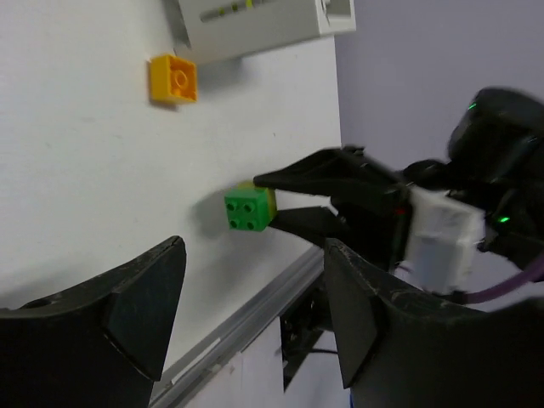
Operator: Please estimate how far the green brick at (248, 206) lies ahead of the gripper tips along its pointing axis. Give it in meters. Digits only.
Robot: 0.097
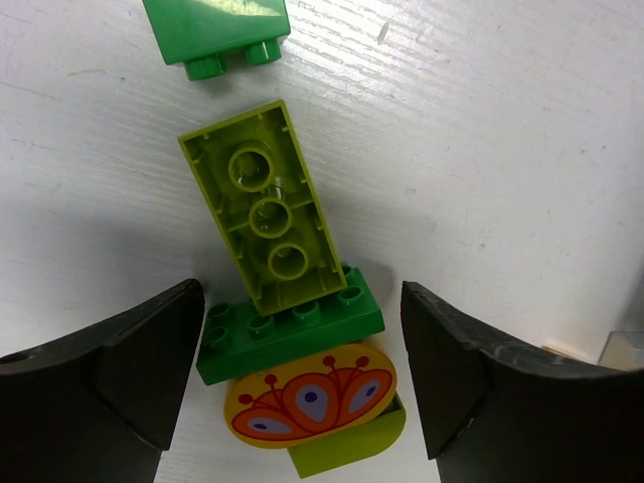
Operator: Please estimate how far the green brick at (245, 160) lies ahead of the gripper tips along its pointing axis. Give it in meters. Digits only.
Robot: 0.013
